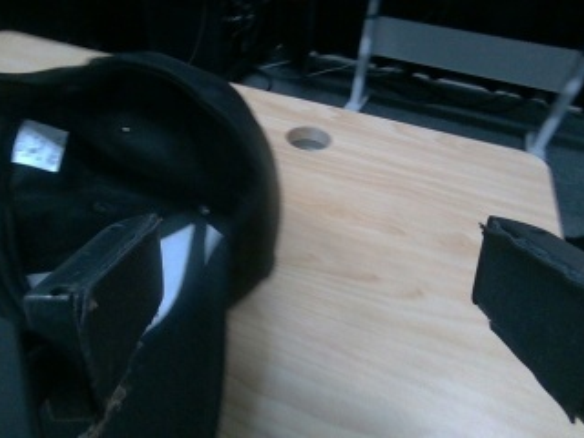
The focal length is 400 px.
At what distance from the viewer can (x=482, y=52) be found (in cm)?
149.4

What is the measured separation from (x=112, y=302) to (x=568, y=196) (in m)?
1.655

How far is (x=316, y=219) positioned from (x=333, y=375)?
5.44 inches

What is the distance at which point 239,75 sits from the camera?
1.912 metres

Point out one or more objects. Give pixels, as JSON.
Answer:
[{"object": "label", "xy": [39, 148]}, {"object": "cap", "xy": [119, 174]}]

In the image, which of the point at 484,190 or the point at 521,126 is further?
the point at 521,126

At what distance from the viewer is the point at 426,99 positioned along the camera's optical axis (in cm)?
193.5

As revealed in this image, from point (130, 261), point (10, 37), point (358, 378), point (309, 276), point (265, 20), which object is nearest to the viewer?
point (130, 261)

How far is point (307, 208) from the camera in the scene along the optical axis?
35.2cm

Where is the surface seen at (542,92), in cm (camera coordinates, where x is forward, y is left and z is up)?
(185.4, -115.4, 58.5)

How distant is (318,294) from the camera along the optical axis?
0.935 feet

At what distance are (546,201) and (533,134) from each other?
1.547 m

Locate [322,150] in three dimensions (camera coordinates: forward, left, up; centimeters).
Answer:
(42.3, -3.2, 7.3)

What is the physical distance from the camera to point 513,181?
40.6 centimetres

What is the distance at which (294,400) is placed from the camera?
0.228 metres

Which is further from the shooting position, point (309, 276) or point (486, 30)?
point (486, 30)

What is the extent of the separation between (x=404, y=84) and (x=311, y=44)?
61.3 centimetres

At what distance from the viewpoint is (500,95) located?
6.327ft
